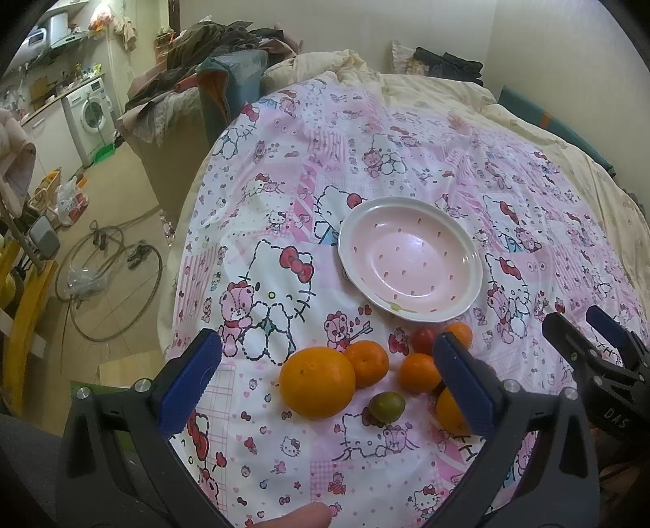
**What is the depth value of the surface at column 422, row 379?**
203 millimeters.

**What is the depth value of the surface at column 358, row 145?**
485 millimeters.

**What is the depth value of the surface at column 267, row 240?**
288 millimeters.

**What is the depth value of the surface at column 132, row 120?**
463 millimeters.

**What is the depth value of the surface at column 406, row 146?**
518 millimeters.

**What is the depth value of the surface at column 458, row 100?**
980 millimeters.

